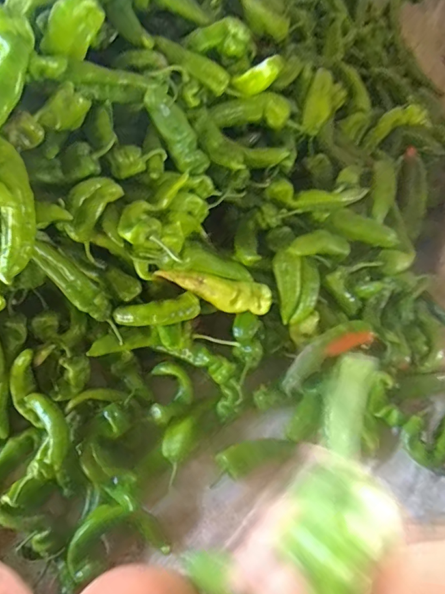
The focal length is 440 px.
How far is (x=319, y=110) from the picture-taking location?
0.80 meters

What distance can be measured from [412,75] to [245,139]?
2.325 ft

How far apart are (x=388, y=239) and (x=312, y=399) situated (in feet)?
1.00

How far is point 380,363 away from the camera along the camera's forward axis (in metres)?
0.77

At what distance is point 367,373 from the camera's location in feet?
2.49

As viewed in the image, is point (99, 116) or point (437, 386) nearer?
point (99, 116)

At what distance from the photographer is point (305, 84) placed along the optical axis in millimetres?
829

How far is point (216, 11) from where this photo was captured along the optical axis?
766 millimetres

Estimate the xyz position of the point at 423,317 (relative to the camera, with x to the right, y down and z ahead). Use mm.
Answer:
(382, 39, 846)

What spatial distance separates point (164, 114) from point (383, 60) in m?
0.83

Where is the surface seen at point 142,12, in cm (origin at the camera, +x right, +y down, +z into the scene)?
(-14.0, -50.0, 76.6)

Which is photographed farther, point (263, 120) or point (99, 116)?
point (263, 120)

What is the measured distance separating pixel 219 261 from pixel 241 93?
0.929 ft

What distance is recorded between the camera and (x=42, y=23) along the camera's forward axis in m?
0.58

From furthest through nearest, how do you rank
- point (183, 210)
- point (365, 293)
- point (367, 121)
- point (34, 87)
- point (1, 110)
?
point (367, 121) > point (365, 293) > point (183, 210) > point (34, 87) > point (1, 110)

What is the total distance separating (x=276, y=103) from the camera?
0.75 meters

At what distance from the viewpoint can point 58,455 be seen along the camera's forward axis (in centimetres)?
63.6

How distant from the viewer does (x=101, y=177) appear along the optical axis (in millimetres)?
635

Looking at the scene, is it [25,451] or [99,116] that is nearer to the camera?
[99,116]

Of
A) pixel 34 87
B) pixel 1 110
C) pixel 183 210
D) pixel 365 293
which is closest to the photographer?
pixel 1 110

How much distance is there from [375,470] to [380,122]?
68.8 cm

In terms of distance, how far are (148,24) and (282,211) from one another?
42.1cm

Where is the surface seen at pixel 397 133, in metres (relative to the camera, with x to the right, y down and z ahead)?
(0.409, -0.382, 1.035)
